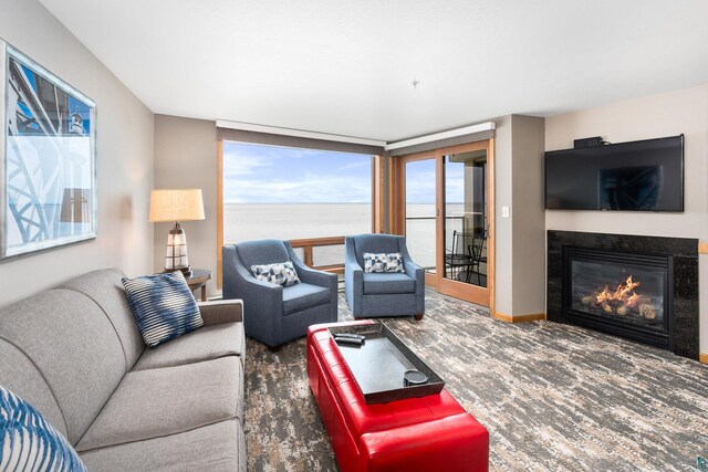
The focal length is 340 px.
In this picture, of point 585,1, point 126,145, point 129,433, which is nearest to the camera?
point 129,433

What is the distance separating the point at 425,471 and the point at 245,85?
9.53ft

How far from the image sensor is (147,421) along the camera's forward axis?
130cm

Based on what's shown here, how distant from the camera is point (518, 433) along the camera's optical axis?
1908 mm

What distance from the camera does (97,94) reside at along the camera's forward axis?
2334mm

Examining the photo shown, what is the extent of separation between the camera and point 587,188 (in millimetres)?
3537

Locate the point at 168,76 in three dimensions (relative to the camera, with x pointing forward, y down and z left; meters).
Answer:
(2.66, -1.24, 1.44)

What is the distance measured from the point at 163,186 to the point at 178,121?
0.74 m

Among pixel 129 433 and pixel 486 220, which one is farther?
pixel 486 220

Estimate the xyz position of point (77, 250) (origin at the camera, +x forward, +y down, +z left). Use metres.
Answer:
(2.06, 0.09, 1.67)

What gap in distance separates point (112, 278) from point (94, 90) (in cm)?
129

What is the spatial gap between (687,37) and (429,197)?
3.15 metres

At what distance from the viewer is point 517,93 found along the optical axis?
3033 mm

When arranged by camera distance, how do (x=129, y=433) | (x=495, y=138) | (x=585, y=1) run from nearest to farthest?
1. (x=129, y=433)
2. (x=585, y=1)
3. (x=495, y=138)

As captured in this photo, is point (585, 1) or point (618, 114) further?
point (618, 114)

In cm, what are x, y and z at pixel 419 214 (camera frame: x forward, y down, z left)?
(523, -32, -101)

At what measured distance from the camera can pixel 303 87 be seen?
2896mm

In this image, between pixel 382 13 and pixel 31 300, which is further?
pixel 382 13

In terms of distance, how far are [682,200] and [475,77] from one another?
2120mm

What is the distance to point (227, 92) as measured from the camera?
301 centimetres

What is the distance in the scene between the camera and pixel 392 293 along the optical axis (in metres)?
3.83

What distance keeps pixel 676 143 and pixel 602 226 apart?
0.94 m

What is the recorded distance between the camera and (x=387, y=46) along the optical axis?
2170 millimetres
